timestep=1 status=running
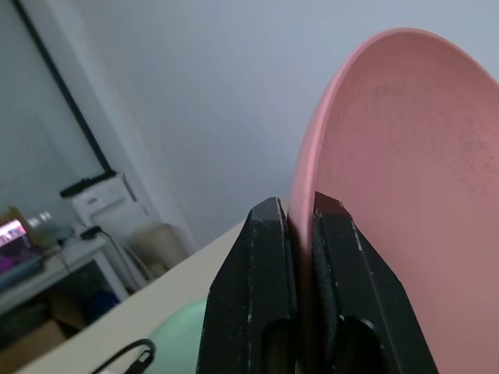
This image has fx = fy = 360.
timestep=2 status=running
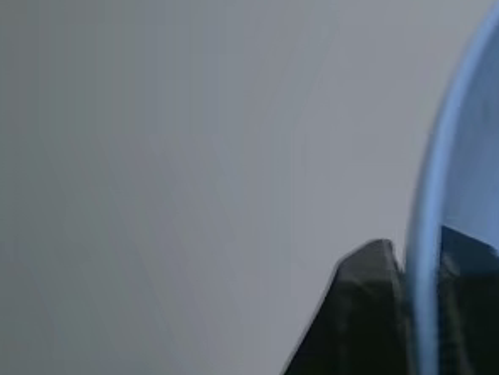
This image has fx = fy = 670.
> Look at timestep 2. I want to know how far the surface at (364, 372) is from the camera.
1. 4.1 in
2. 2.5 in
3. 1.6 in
2
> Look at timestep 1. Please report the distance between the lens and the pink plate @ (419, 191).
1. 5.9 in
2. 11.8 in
1
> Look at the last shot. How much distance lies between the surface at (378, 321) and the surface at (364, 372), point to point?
0.2 in
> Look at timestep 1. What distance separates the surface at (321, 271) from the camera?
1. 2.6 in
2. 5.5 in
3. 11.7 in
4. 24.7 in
1
